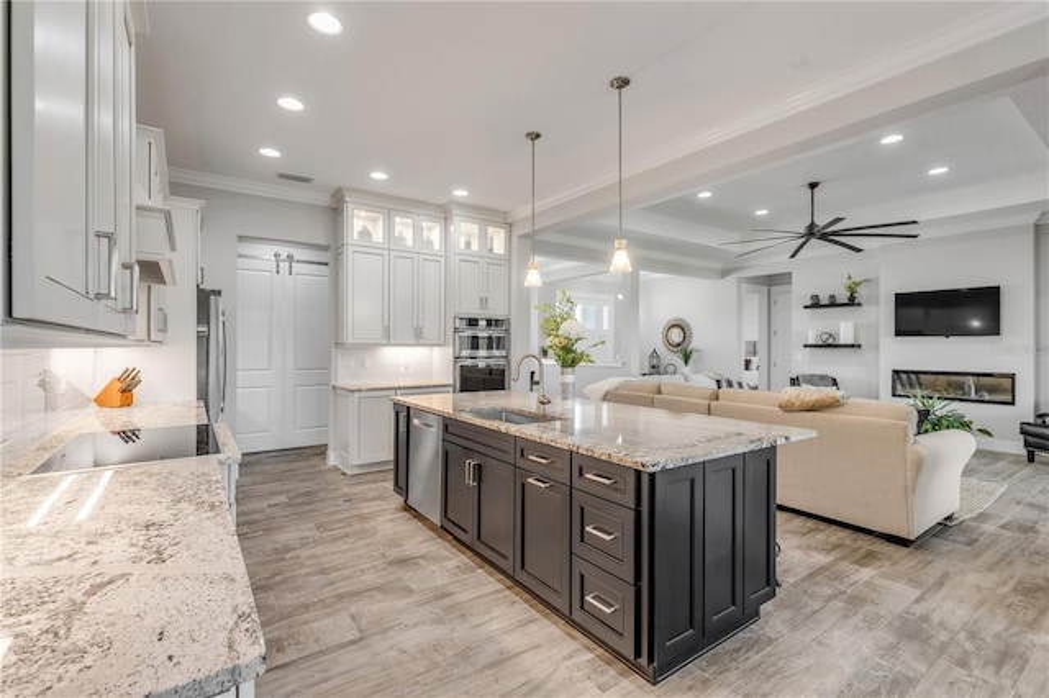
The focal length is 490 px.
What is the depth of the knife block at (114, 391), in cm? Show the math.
Opposite edges: (93, 399), (134, 399)
Actual span ≈ 25.3 cm
Apparent span = 134 - 93 = 41 px
Distance from the camera = focal length · actual span / apparent span = 490 · 25.3 / 41 = 302.4 cm
